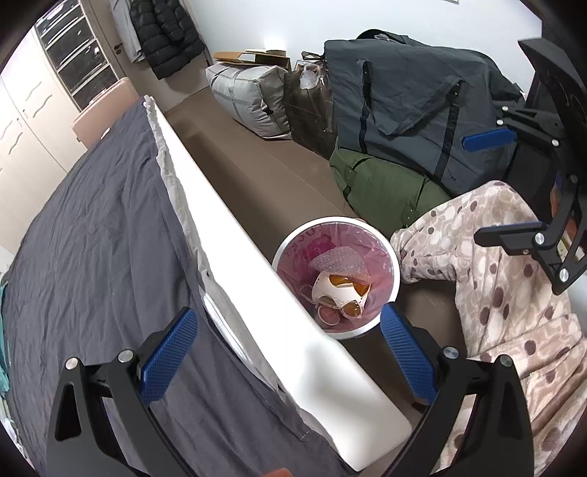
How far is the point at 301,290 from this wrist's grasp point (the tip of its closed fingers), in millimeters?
450

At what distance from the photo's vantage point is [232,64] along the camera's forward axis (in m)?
0.923

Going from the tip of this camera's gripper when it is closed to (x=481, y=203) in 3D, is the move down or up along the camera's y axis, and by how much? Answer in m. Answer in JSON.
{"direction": "up", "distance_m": 0.101}

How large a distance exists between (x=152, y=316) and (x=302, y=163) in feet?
3.010

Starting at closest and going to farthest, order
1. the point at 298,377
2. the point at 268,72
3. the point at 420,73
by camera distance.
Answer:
the point at 298,377, the point at 420,73, the point at 268,72

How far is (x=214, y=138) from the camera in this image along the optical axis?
1244 mm

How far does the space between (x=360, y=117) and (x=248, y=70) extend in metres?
0.686

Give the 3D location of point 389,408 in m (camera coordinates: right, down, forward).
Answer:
(0.092, 0.152, 0.156)

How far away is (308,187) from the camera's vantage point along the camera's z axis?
0.904 metres

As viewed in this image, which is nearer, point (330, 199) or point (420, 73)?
point (420, 73)

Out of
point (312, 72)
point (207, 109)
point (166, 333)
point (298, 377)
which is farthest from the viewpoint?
point (207, 109)

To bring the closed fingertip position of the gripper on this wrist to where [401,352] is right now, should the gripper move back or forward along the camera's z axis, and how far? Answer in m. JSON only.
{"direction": "back", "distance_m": 0.051}

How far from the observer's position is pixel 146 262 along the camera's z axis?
0.816 feet

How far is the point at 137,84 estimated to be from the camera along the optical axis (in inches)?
52.10

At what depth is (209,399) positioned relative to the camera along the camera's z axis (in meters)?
0.163

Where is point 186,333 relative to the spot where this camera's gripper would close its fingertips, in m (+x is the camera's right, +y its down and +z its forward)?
(-0.049, 0.007, -0.037)

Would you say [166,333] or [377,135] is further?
[377,135]

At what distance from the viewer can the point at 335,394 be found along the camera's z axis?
0.567 feet

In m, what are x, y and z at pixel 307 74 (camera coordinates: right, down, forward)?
(0.064, -0.655, 0.679)

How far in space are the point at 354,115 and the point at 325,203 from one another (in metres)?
0.381

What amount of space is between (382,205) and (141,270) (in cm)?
57.9

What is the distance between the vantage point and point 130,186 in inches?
13.94

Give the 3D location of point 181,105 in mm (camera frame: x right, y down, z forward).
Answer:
(-1111, -1431, 1765)

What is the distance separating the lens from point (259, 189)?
0.948m

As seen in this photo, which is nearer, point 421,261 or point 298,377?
point 298,377

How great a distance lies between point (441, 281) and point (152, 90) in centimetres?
259.8

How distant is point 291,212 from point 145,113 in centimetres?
66.6
